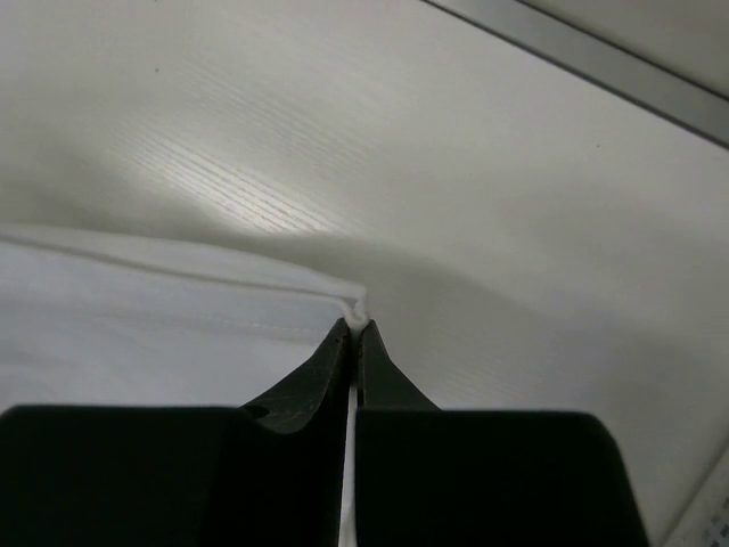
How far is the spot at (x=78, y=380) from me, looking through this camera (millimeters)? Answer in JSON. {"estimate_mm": 246}
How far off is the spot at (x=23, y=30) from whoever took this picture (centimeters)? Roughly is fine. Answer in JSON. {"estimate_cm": 28}
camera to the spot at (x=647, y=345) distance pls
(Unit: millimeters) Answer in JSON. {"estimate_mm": 271}
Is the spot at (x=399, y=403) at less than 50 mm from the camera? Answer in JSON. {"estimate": false}
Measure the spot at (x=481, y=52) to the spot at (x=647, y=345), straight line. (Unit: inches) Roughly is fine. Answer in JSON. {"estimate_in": 8}
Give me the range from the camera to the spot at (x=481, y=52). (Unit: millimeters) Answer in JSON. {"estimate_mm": 262}
